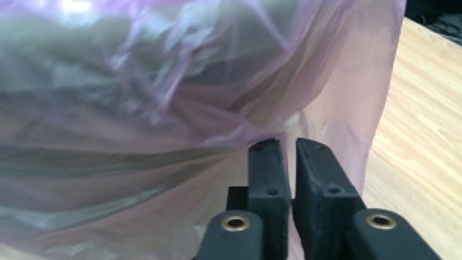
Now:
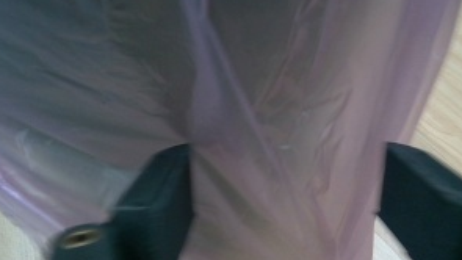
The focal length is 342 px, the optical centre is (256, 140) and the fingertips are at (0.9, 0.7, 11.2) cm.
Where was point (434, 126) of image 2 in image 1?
[393, 151]
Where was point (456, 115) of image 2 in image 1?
[412, 138]
